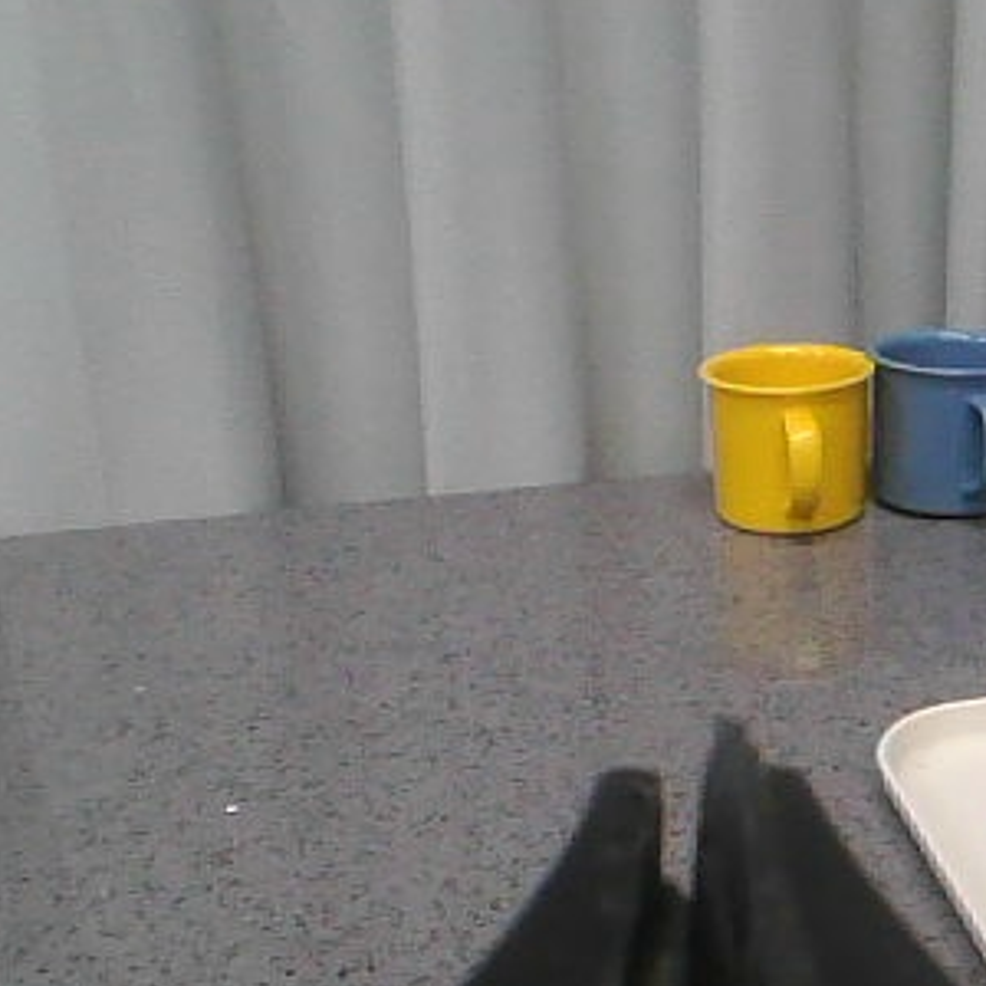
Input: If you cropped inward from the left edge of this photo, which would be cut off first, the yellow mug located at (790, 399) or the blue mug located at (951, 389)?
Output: The yellow mug
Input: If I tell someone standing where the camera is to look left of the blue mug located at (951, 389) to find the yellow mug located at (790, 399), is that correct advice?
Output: Yes
